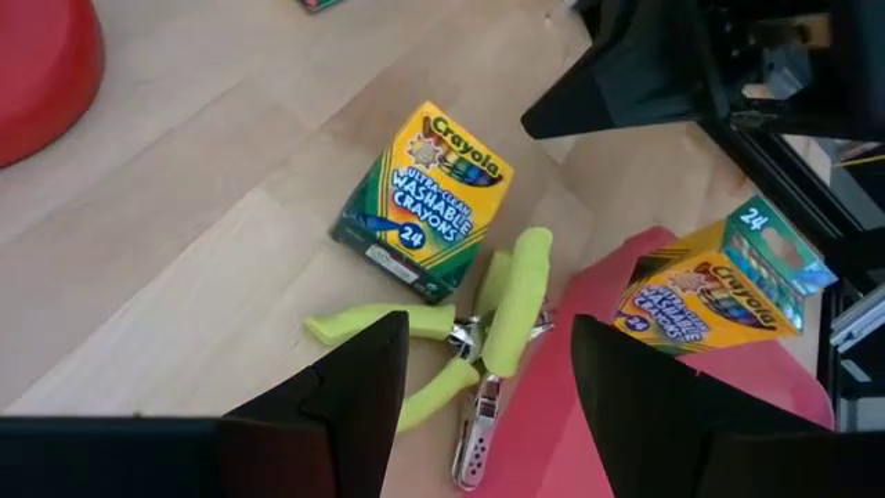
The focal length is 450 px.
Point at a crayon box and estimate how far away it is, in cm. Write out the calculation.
Pixel: (421, 201)
Opposite edges: (372, 164), (483, 237)
Size in pixels = sqrt((483 - 372)^2 + (237 - 164)^2) = 133 px
True size: about 7.5 cm
Depth = focal length * true size / size in pixels = 450 * 7.5 / 133 = 25.4 cm
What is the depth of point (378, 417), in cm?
7.9
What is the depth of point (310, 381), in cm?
6.9
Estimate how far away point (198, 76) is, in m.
0.241
